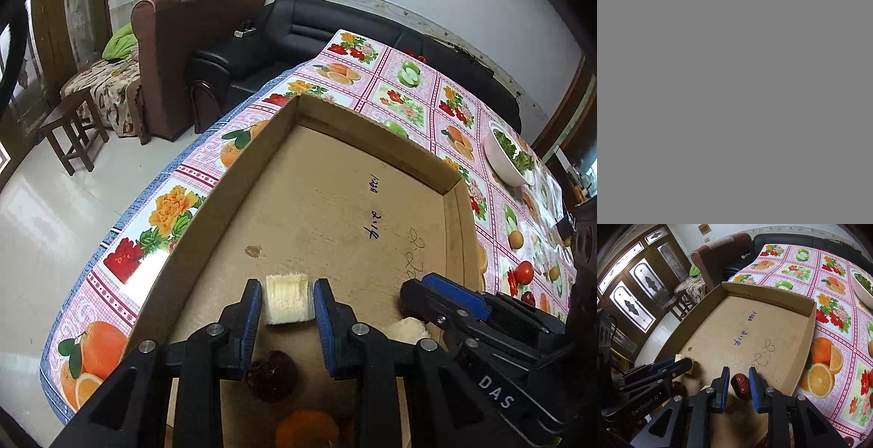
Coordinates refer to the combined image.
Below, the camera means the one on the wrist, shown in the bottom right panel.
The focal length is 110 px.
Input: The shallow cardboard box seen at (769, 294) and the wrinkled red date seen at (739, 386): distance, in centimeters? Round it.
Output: 16 centimeters
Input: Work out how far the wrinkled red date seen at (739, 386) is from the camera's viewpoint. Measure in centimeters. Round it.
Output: 11 centimeters
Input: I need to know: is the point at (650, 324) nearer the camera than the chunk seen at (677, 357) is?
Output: no
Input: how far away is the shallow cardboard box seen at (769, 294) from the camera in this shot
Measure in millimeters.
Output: 172 millimeters
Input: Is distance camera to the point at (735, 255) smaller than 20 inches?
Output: no
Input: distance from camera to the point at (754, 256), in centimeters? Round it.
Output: 107 centimeters
